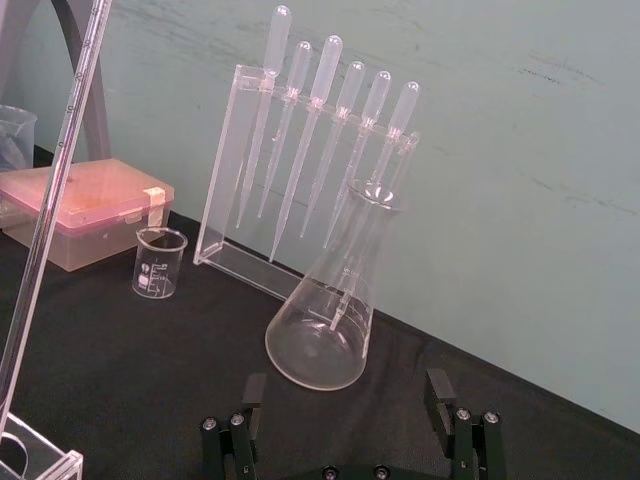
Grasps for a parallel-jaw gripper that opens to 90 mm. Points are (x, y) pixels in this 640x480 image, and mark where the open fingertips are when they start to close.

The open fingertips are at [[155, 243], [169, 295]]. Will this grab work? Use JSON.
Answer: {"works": true}

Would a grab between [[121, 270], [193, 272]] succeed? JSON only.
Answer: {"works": true}

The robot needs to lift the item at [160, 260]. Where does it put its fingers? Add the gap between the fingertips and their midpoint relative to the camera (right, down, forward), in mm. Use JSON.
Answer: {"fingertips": [[105, 256], [208, 276]], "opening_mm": 85, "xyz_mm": [-141, 18, 336]}

